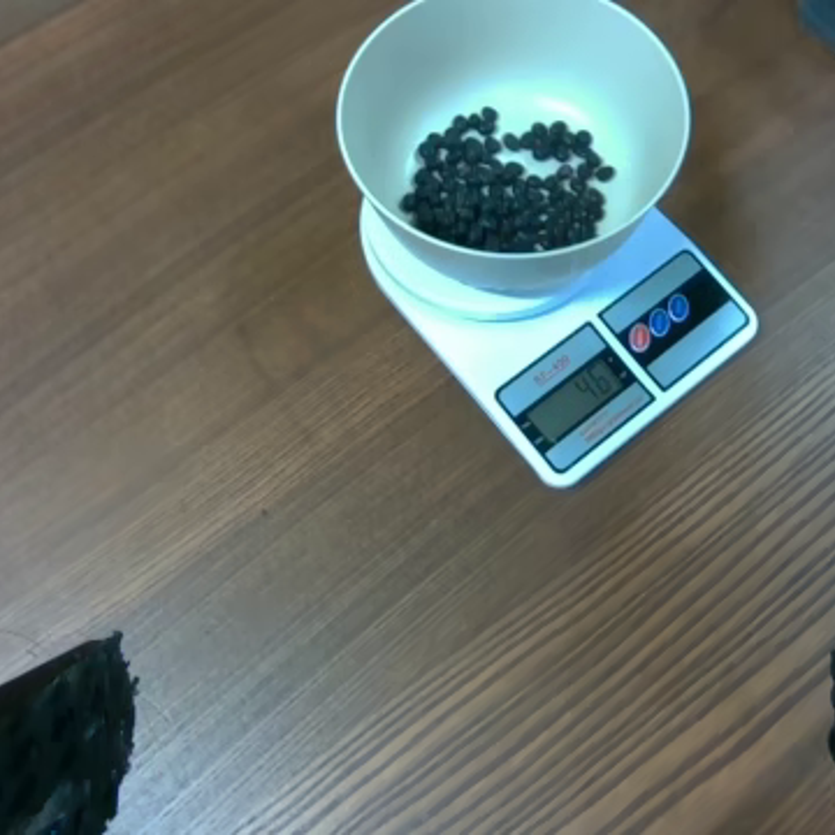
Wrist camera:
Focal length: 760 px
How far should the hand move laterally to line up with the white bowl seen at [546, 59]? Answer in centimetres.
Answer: My estimate is 2.6 centimetres to the right.
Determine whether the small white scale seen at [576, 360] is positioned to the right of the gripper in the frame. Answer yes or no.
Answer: yes
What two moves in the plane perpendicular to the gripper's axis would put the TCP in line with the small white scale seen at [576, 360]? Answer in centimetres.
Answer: It's 4.1 centimetres to the right and 7.5 centimetres down.
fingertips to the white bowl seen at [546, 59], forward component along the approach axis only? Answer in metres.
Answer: Still 0.384 metres.
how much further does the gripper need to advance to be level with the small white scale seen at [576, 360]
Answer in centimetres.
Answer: 30.0 centimetres forward.
